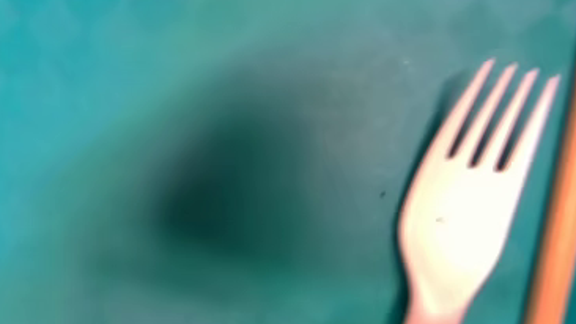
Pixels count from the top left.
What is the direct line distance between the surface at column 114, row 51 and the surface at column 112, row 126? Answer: 19 millimetres.
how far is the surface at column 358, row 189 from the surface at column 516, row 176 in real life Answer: 38 millimetres.
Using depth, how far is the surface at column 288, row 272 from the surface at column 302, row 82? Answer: 48 millimetres.
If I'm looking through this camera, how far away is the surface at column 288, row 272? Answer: 131 millimetres.
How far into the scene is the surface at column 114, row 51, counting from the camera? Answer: 129 millimetres.
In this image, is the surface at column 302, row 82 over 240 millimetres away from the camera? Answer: No.
